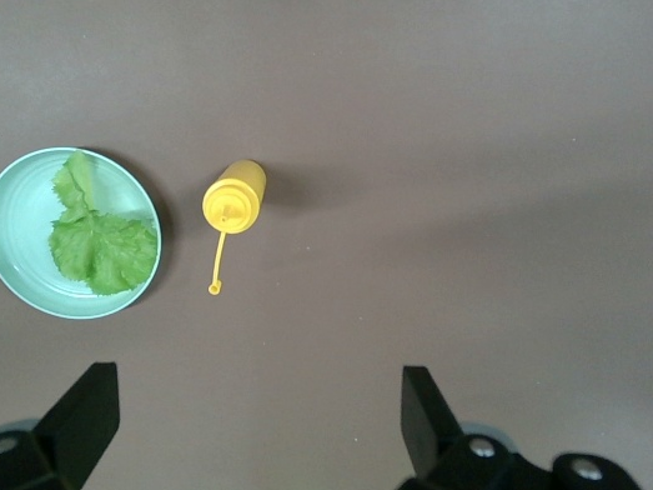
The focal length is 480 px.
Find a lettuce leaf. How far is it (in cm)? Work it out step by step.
Position in the image: (106, 251)
Edge pixels: (59, 198), (137, 285)
Size in the image = √((137 − 59)² + (285 − 198)²) = 117 px
Actual size ≈ 13.1 cm
Distance from the camera = focal length × actual size ÷ size in the image = 480 × 13.1 ÷ 117 = 53.7 cm
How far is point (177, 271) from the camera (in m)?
0.57
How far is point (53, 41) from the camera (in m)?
0.52
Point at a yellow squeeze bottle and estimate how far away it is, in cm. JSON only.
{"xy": [234, 198], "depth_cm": 39.9}
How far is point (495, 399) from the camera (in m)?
0.61
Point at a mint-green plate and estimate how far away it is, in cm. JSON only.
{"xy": [23, 205], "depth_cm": 54.7}
